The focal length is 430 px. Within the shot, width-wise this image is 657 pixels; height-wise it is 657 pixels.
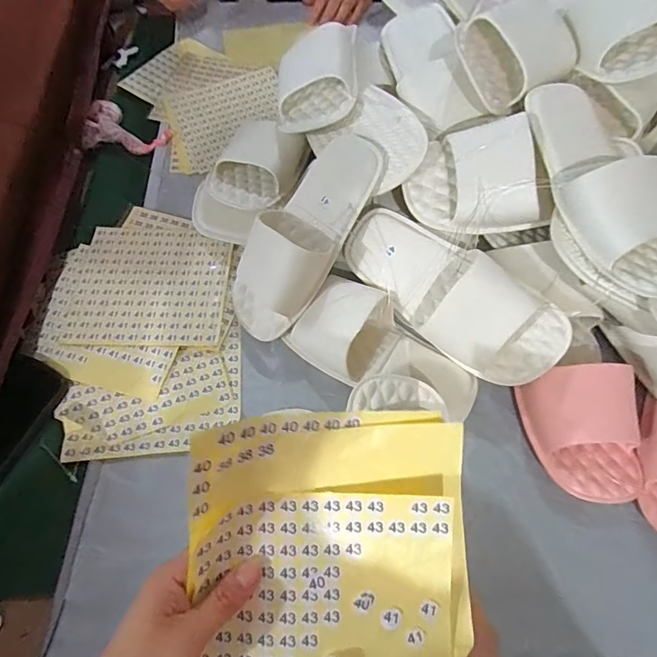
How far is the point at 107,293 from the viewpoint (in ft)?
1.591

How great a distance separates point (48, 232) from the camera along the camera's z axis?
466mm

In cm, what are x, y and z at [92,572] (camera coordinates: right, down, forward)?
(-20.6, 21.3, 37.7)

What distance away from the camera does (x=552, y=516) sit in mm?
394

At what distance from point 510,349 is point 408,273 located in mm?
124

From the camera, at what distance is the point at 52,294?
1.584 feet

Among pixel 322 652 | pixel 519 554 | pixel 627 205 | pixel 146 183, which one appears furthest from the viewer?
pixel 146 183

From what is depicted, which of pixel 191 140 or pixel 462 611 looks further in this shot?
pixel 191 140

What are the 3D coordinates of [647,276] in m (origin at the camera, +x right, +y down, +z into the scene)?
(0.259, -0.042, 0.351)

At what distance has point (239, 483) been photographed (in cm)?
26.4

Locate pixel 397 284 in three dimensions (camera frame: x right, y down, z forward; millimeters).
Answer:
(71, -45, 447)

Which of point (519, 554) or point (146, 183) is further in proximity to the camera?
point (146, 183)

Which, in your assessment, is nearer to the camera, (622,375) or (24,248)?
(622,375)

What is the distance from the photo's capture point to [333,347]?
1.379 feet

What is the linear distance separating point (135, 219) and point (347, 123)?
0.283 meters

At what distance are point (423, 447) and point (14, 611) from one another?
370mm

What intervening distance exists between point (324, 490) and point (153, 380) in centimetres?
24.5

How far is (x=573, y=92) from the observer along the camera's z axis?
16.41 inches

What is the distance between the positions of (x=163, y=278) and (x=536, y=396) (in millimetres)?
416

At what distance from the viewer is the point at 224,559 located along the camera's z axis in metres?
0.271

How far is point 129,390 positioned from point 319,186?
28.8cm

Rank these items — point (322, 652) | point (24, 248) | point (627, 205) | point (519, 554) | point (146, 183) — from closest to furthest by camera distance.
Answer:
point (322, 652) < point (627, 205) < point (519, 554) < point (24, 248) < point (146, 183)

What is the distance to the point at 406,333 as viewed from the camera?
46.3cm
